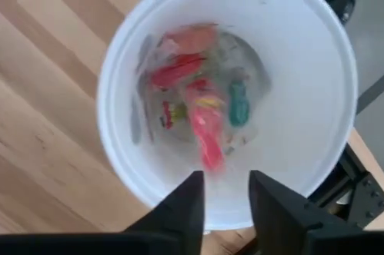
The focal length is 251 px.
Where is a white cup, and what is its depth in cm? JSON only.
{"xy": [317, 115], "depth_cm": 16.1}
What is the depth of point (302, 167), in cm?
16.6
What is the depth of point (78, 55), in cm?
22.0
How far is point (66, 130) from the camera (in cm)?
23.7
